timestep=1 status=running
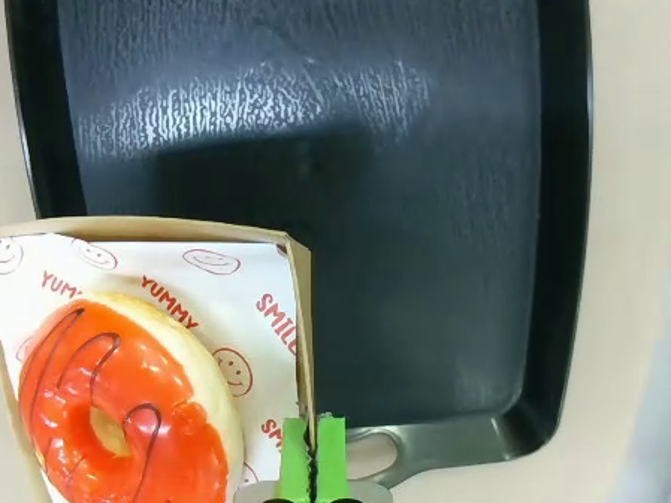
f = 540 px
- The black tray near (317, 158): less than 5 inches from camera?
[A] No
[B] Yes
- [A]
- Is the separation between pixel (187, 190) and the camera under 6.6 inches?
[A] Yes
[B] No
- [B]
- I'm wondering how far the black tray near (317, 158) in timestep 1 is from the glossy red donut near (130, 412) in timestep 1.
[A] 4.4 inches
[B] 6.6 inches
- [B]
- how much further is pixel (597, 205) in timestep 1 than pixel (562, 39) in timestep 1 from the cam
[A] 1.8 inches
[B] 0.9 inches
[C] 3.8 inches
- [A]
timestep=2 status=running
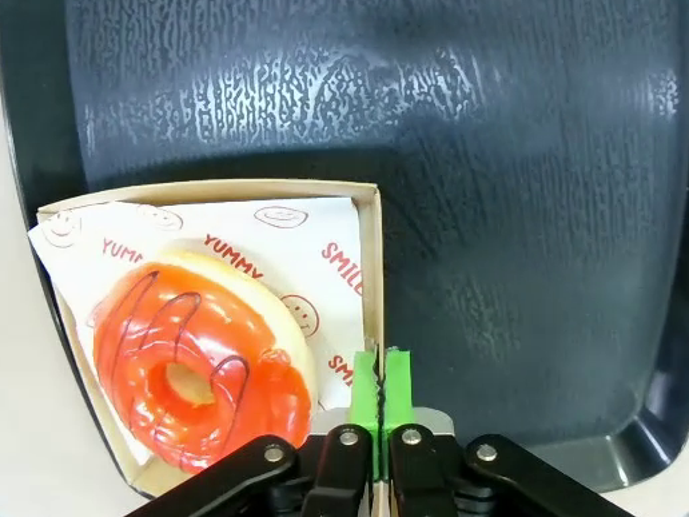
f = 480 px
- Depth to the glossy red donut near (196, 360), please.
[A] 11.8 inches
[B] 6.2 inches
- [B]
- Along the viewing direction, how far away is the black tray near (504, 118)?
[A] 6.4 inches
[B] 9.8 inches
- [A]
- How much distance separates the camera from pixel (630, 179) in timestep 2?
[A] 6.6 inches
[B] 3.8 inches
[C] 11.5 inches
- [A]
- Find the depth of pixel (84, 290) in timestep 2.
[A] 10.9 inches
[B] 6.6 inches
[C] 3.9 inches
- [B]
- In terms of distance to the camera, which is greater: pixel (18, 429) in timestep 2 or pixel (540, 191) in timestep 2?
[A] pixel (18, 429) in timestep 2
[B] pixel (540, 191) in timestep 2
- [A]
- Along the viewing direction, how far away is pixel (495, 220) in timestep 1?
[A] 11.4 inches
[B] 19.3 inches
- [A]
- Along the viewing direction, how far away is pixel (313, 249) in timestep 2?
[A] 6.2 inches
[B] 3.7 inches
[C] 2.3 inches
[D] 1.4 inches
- [A]
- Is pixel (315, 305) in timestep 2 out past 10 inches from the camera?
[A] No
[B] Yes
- [A]
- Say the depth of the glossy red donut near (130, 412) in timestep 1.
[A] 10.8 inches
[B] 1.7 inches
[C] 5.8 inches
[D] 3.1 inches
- [C]
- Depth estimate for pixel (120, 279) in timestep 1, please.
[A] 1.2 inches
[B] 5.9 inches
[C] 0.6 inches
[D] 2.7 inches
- [B]
